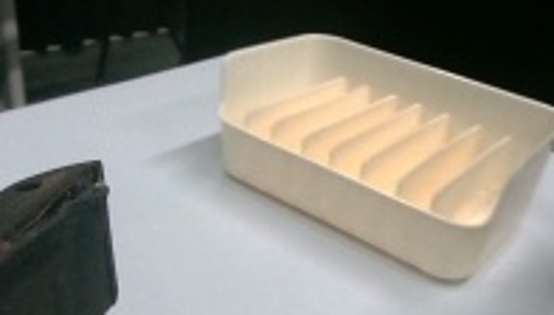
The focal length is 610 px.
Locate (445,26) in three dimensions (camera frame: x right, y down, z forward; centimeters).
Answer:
(31.4, -24.3, 110.7)

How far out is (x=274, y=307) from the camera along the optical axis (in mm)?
354

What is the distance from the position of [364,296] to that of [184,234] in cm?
12.7

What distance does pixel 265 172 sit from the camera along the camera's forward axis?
17.61 inches

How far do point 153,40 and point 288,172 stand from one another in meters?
2.380

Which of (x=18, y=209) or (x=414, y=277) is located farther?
(x=414, y=277)

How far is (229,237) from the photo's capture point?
1.353 feet

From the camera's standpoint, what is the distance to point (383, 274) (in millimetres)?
389

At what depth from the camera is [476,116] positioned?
0.461 m

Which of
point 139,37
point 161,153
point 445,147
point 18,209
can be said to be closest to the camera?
point 18,209

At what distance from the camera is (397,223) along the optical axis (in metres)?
0.382

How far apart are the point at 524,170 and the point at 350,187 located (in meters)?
0.110

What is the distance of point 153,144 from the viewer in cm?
52.5

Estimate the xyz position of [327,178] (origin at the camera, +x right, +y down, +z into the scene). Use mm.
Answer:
(35, 14, 406)

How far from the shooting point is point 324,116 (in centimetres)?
46.8

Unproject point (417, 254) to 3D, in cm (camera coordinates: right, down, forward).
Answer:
(9.1, 6.2, 38.3)

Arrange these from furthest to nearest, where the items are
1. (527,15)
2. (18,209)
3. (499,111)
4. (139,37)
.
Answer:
(139,37) > (527,15) > (499,111) > (18,209)

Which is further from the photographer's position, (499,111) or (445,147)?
(499,111)

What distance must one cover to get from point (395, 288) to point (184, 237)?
141 millimetres

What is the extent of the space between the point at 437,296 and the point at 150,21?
8.361ft

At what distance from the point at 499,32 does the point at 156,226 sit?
80.6cm

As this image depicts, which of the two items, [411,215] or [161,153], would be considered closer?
[411,215]

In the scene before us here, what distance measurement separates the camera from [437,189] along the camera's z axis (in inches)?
14.73
